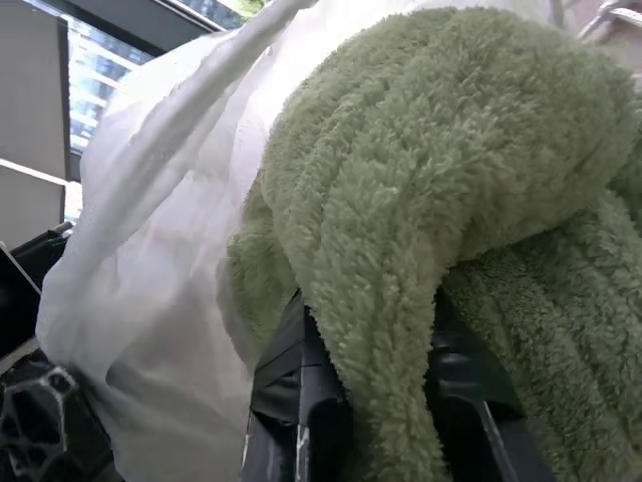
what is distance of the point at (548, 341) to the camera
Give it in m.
Approximately 0.073 meters.
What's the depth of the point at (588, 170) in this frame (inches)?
2.6 inches from the camera.
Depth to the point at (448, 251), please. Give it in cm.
Its depth is about 6.4 centimeters.
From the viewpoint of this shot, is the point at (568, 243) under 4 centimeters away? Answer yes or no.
No
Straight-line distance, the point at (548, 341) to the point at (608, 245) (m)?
approx 0.022 meters
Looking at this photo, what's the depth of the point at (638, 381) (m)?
Roughly 0.066 meters.
